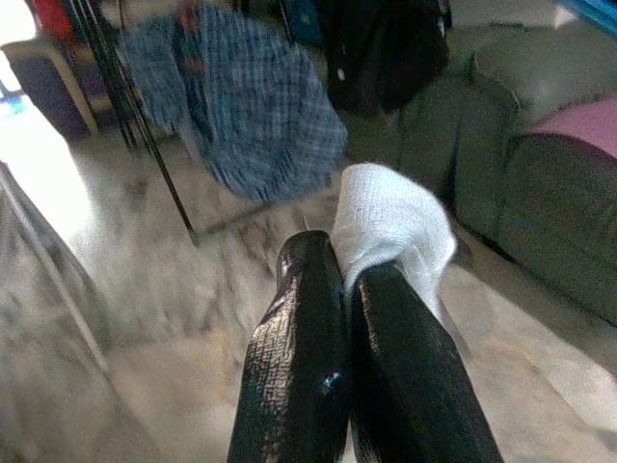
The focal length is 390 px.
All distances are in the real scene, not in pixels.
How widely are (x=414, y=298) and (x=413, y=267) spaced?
0.85 inches

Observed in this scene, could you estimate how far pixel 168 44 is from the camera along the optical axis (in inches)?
26.50

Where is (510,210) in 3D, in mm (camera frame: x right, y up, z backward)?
(513, 54, -1002)

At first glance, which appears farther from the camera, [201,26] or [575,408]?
[575,408]

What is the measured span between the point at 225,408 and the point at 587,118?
1.019 meters

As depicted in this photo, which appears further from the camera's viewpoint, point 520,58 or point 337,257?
point 520,58

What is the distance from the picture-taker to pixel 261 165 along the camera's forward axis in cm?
78.2

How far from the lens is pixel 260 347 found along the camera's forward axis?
62 millimetres

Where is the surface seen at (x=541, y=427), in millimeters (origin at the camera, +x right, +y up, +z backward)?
(485, -413, -818)

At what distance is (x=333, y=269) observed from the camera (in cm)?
7.4

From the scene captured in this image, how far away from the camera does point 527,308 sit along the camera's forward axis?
101.3 centimetres

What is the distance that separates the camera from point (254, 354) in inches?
2.43

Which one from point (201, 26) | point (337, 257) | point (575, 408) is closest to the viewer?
point (337, 257)

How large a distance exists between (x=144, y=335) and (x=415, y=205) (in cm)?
103.6

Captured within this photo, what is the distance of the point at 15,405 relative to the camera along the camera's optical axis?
863 mm

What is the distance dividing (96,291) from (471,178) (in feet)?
3.601

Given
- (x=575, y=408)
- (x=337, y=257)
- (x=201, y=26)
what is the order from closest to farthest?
(x=337, y=257) → (x=201, y=26) → (x=575, y=408)

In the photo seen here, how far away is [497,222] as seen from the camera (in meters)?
1.064

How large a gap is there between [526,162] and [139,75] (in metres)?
0.841

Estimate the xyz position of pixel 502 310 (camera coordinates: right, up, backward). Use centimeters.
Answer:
(49.9, -20.4, -101.4)

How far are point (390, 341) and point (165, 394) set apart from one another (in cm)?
95.0

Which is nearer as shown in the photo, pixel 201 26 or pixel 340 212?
pixel 340 212

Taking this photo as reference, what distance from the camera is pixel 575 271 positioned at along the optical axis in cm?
91.5
